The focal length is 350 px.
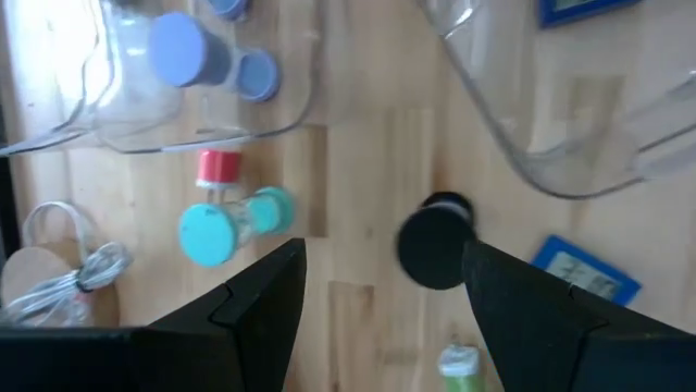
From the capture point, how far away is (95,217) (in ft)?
1.300

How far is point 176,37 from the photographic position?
216 millimetres

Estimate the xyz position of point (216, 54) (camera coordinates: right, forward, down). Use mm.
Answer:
(-84, 221, -91)

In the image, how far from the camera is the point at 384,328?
315mm

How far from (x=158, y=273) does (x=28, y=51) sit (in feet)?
0.944

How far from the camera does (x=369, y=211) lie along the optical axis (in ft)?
1.000

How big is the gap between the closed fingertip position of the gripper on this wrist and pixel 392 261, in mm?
200

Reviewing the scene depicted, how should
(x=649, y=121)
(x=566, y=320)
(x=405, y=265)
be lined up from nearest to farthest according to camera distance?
(x=566, y=320) < (x=405, y=265) < (x=649, y=121)

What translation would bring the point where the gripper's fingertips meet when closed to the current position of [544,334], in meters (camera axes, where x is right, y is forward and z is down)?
(0.027, -0.042, 0.007)

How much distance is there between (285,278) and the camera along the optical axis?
0.084 m

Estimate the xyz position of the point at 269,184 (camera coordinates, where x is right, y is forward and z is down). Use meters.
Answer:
(-0.076, 0.329, -0.013)

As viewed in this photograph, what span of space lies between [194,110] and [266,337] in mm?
320

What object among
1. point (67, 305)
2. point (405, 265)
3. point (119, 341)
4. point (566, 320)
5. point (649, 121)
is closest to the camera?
point (119, 341)

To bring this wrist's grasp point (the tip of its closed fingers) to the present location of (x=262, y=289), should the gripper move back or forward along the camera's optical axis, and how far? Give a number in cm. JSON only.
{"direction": "back", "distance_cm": 3.7}

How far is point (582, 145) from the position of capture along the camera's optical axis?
0.252 m

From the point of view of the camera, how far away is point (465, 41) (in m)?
0.265

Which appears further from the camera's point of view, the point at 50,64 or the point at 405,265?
the point at 50,64

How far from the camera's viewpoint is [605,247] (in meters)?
0.257

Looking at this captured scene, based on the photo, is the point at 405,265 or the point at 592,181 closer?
the point at 405,265

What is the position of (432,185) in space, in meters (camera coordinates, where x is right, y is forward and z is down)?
(0.067, 0.287, -0.011)

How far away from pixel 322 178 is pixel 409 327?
0.152 m

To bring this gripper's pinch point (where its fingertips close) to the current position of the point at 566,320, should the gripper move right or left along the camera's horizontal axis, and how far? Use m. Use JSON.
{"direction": "right", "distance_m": 0.028}

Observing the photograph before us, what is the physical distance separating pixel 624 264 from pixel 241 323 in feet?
0.965

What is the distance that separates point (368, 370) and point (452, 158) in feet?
0.680

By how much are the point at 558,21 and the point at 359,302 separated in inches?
10.35

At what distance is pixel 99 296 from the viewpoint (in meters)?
0.378
